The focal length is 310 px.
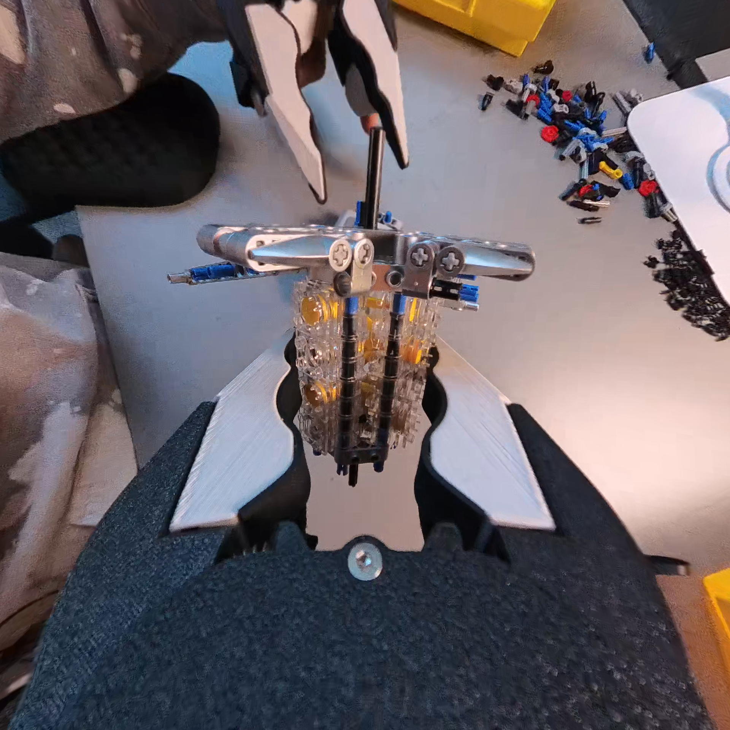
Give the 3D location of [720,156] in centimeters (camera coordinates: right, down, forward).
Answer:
(32.4, -19.0, 27.9)

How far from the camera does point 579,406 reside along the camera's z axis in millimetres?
248

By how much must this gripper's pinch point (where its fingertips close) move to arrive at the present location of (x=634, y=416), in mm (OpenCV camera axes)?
(218, 56, 94)

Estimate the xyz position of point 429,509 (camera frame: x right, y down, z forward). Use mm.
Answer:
(16, 36, 76)

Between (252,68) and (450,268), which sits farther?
(252,68)

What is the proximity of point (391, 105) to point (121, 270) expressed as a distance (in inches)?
9.98

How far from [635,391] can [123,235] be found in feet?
1.485

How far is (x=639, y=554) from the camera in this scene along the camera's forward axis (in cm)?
5.7

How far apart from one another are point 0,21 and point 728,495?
62.8 cm

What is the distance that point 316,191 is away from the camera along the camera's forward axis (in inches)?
8.65

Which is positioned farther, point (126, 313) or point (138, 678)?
point (126, 313)

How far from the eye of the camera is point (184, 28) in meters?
0.228

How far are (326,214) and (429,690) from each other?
0.974 ft

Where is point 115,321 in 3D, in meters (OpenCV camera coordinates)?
(-0.207, -0.036, 0.254)

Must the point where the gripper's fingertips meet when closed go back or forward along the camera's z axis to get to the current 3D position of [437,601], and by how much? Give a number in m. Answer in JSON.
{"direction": "back", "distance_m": 0.106}

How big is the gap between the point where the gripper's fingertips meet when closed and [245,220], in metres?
0.196

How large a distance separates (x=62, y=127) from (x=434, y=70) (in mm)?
339

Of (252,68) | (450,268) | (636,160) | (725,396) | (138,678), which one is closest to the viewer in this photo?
(138,678)

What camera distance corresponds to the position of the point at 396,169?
0.928 feet

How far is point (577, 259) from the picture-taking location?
26.9 cm

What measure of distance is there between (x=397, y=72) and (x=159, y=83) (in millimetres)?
217

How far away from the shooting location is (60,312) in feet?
0.721

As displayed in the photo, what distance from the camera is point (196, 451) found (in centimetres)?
7.6

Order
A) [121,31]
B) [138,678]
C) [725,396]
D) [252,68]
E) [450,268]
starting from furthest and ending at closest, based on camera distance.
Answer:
[725,396]
[121,31]
[252,68]
[450,268]
[138,678]

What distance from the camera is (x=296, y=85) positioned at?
0.191 metres

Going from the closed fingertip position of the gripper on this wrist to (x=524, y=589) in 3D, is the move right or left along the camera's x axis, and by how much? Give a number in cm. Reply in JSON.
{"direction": "right", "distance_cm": 2.5}
